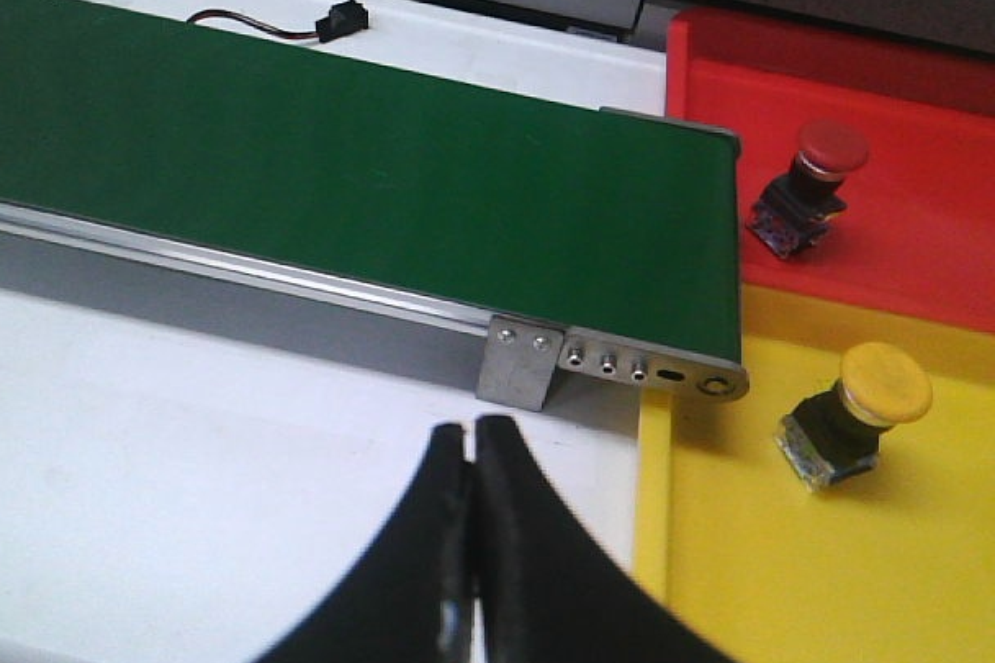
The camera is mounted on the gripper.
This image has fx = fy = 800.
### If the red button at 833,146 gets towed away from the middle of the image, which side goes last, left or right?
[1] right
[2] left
2

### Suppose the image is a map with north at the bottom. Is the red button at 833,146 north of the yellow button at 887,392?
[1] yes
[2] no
2

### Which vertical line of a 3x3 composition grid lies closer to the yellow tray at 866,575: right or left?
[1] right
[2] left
1

